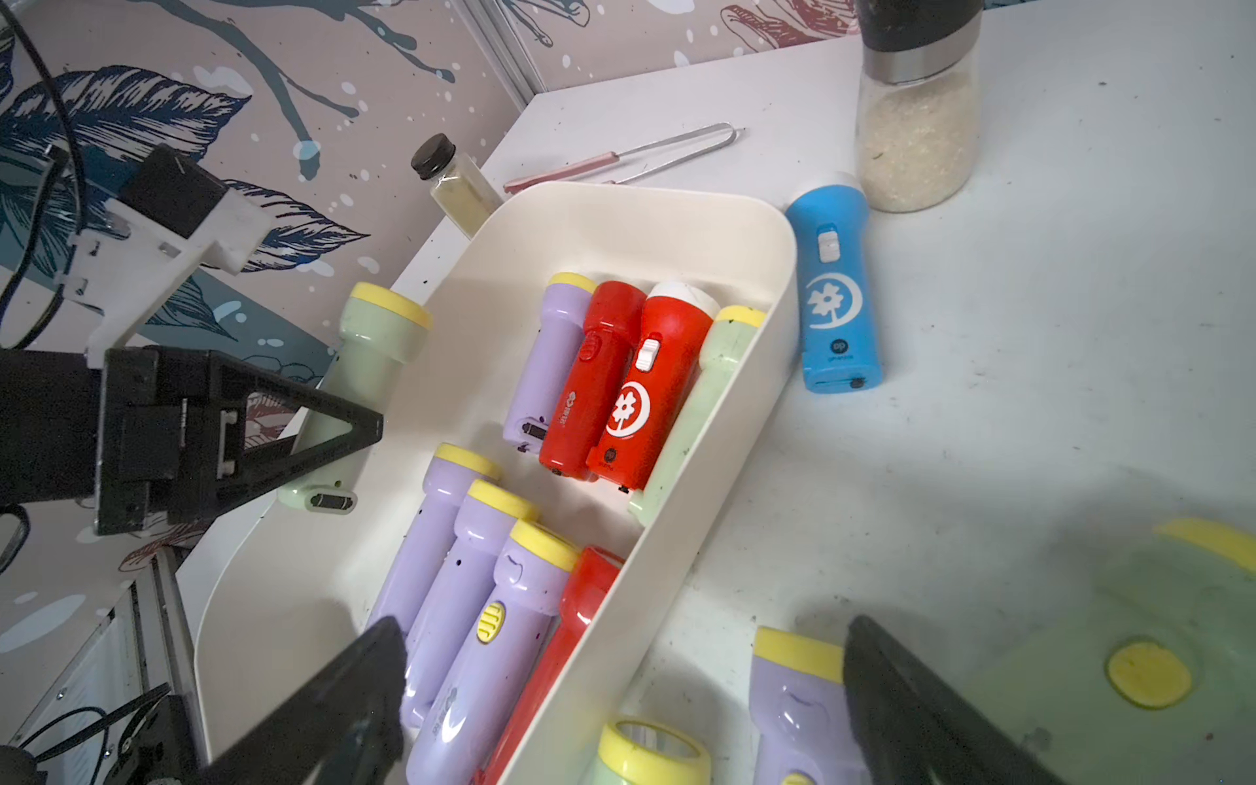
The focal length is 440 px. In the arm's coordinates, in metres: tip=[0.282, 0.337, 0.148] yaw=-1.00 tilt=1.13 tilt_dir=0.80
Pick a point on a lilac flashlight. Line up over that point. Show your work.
Lilac flashlight: pixel (569, 292)
Where the gripper would land: (755, 684)
Gap right in the image ≈ -0.085 m
Gap up in the image ≈ 0.217 m
Image right, in the arm's axes = (cos(yaw), sin(yaw)) = (cos(-1.00), sin(-1.00)) = (0.540, -0.841)
Image up, in the arm's axes = (-sin(yaw), cos(yaw)) = (0.841, 0.540)
Move = gap right · image right + gap up · image up = -0.085 · (0.540, -0.841) + 0.217 · (0.841, 0.540) = (0.137, 0.189) m
New position = tip + move = (0.282, 0.337) + (0.137, 0.189) = (0.419, 0.526) m
Length of the move = √(0.137² + 0.189²) = 0.233 m
Lined up to begin with (within 0.02 m)? 0.233 ≥ 0.02, so no
